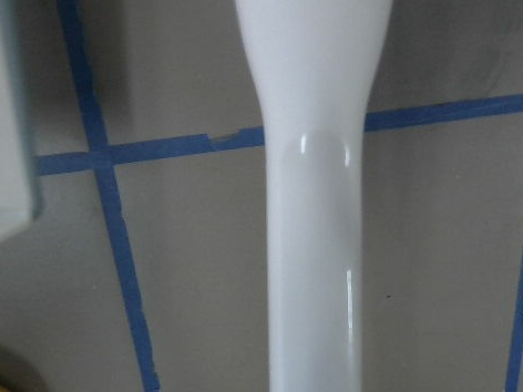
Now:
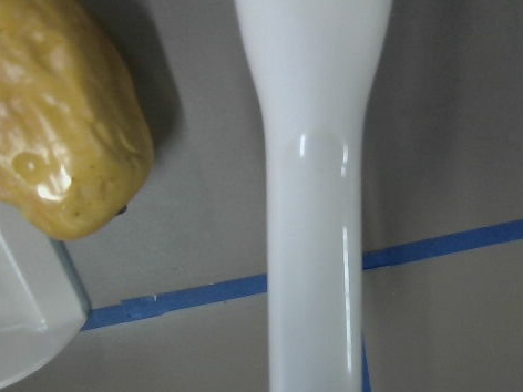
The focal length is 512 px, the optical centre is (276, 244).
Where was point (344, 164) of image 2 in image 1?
moved
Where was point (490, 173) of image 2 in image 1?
out of view
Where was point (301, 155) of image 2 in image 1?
moved
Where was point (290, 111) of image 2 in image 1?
moved
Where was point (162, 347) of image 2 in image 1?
out of view
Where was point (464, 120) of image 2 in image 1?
out of view
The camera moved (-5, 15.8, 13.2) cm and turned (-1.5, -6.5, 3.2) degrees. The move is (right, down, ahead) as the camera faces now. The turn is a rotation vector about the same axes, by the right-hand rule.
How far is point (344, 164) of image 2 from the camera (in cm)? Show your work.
In image 1: it moved, so can't triangulate
Depth by eye: about 11.7 cm
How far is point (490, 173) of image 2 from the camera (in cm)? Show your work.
In image 1: out of view, so can't triangulate
Depth by eye: about 22.2 cm
